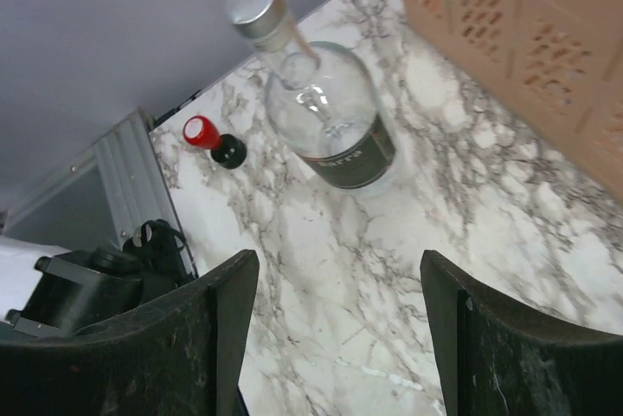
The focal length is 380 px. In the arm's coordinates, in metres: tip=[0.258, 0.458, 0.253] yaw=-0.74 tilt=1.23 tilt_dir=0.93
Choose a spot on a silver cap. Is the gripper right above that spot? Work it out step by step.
Silver cap: pixel (256, 25)
Spot straight below the gripper: (417, 309)
Error right in the image ≈ -0.051 m
Error up in the image ≈ 0.138 m
Image right, in the arm's axes = (cos(yaw), sin(yaw)) = (cos(-0.74), sin(-0.74)) = (0.738, -0.674)
Image up, in the arm's axes = (-sin(yaw), cos(yaw)) = (0.674, 0.738)
Move = error right × image right + error up × image up = -0.051 × (0.738, -0.674) + 0.138 × (0.674, 0.738) = (0.055, 0.136) m
Target = tip + move = (0.258, 0.458) + (0.055, 0.136) = (0.313, 0.594) m
Length of the move = √(0.055² + 0.136²) = 0.147 m
Lined up (within 0.02 m)? 0.147 ≥ 0.02, so no
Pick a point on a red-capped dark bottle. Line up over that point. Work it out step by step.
Red-capped dark bottle: pixel (228, 152)
Spot straight below the gripper: (417, 309)
Error right in the image ≈ -0.214 m
Error up in the image ≈ 0.191 m
Image right, in the arm's axes = (cos(yaw), sin(yaw)) = (cos(-0.74), sin(-0.74)) = (0.738, -0.674)
Image up, in the arm's axes = (-sin(yaw), cos(yaw)) = (0.674, 0.738)
Move = error right × image right + error up × image up = -0.214 × (0.738, -0.674) + 0.191 × (0.674, 0.738) = (-0.029, 0.285) m
Target = tip + move = (0.258, 0.458) + (-0.029, 0.285) = (0.229, 0.743) m
Length of the move = √((-0.029)² + 0.285²) = 0.286 m
Lined up already (within 0.02 m)? 0.286 ≥ 0.02, so no
